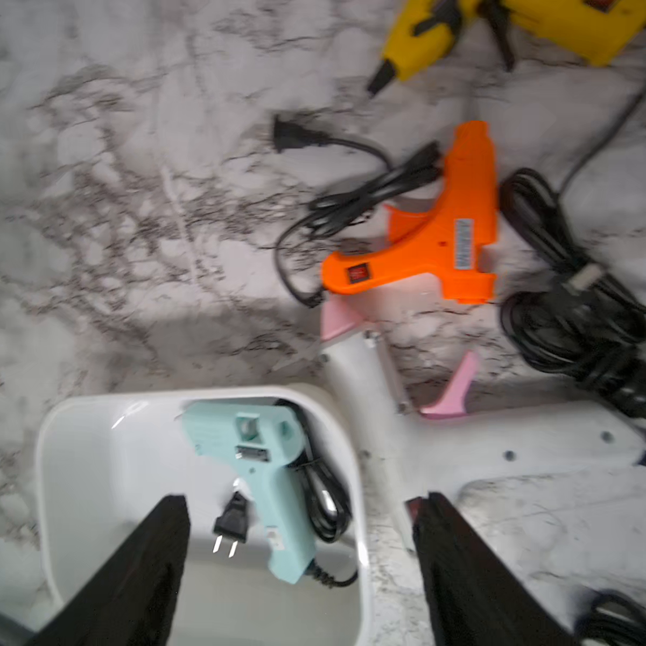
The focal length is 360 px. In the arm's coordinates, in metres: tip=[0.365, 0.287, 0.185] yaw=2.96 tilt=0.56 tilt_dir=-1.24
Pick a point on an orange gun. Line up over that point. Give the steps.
Orange gun: at (439, 238)
Where the gripper would land: (369, 407)
Gap right in the picture: about 0.042 m
Gap up in the picture: about 0.098 m
Picture right, in the arm's axes = (cos(yaw), sin(yaw)) = (cos(2.96), sin(2.96)) = (-0.984, 0.181)
Picture up, in the arm's axes = (-sin(yaw), cos(yaw)) = (-0.181, -0.984)
Move = gap right * picture right + gap up * picture up = 0.042 * (-0.984, 0.181) + 0.098 * (-0.181, -0.984) = (-0.059, -0.089) m
Goal = tip + move = (0.365, 0.287) + (-0.059, -0.089) = (0.306, 0.198) m
Distance to move = sqrt((-0.059)^2 + (-0.089)^2) = 0.107 m
Lined up to begin with (within 0.02 m)? 0.107 >= 0.02, so no
